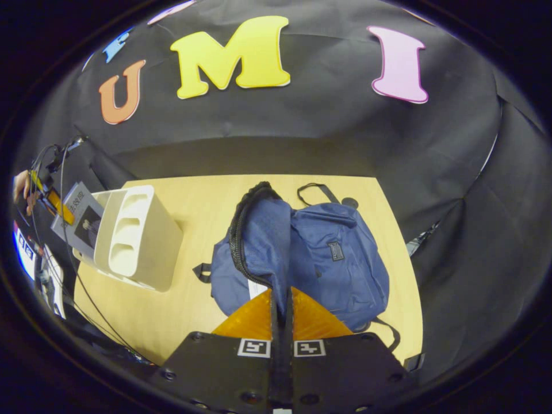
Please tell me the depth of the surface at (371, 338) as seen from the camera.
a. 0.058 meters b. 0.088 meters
a.
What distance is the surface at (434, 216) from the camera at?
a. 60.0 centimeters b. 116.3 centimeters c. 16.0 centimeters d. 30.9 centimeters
a.
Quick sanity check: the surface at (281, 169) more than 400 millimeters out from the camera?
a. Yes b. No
a.
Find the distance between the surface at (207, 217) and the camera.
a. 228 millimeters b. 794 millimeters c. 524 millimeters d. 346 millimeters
c.
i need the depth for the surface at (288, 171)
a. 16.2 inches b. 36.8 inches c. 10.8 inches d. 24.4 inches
d.
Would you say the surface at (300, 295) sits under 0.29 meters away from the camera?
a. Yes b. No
a.
